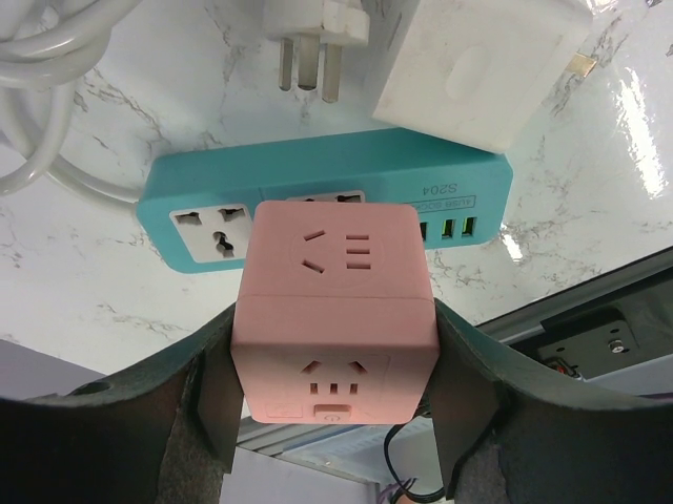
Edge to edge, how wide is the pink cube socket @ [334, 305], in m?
The width of the pink cube socket @ [334, 305] is 0.057 metres.

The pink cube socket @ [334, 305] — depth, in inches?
From the viewpoint of this photo, the pink cube socket @ [334, 305] is 4.6 inches away.

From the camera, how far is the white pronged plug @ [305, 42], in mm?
The depth of the white pronged plug @ [305, 42] is 126 millimetres.

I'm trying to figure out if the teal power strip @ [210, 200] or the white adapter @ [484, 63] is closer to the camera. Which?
Out of the teal power strip @ [210, 200] and the white adapter @ [484, 63], closest to the camera is the white adapter.

